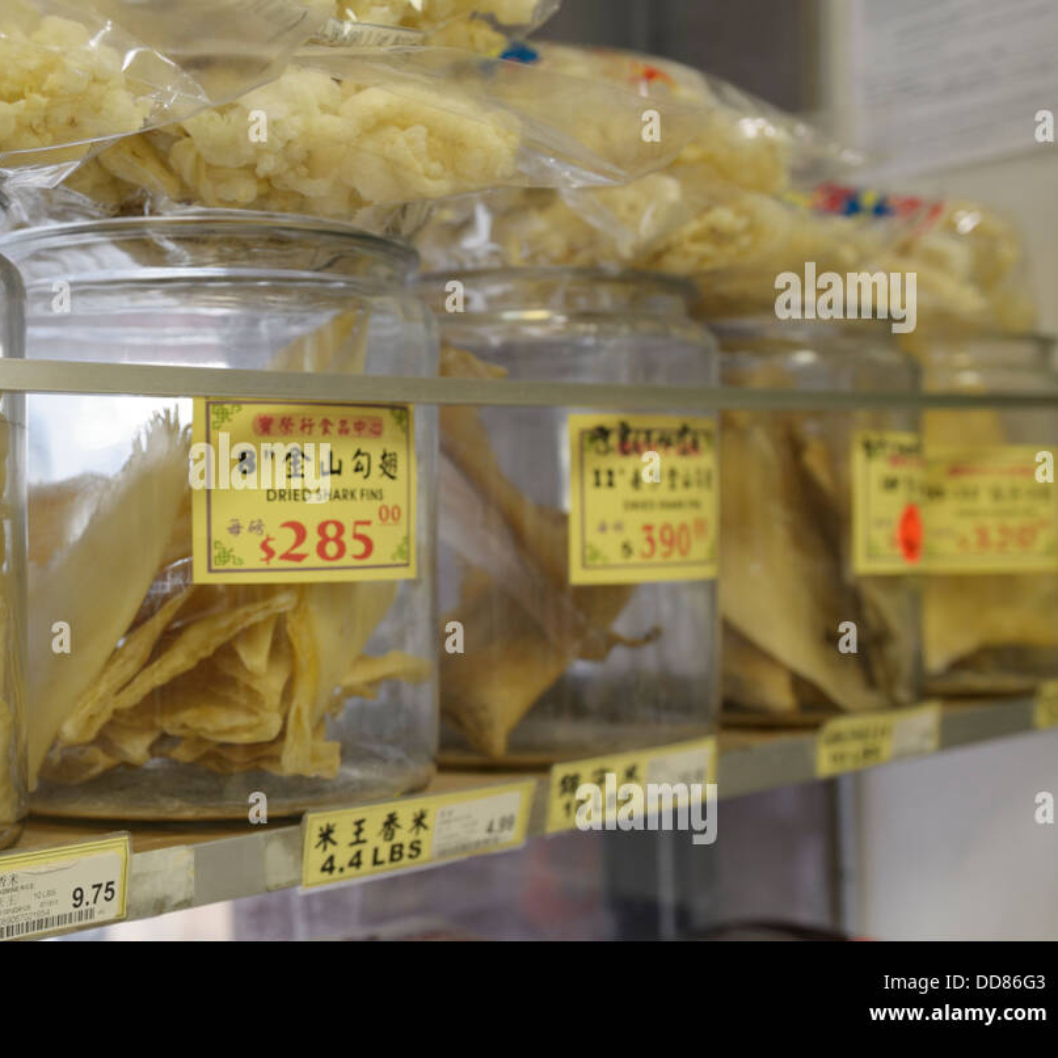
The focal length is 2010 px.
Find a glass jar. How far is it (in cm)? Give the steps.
Position in the image: (152, 580)
Endpoints: (209, 211), (230, 814)
Apparent span = √((230 - 209)² + (814 - 211)²) = 603 px
Real span ≈ 24.0 cm
Depth = focal length × real span / apparent span = 2010 × 24.0 / 603 = 80.0 cm
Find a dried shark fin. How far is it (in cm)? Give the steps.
Position in the image: (104, 578)
Endpoints: (32, 783), (175, 418)
Apparent span = √((175 - 32)² + (783 - 418)²) = 392 px
Real span ≈ 15.3 cm
Depth = focal length × real span / apparent span = 2010 × 15.3 / 392 = 78.5 cm
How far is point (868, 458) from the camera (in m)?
1.059
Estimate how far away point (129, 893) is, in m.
0.739
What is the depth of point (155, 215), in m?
0.800
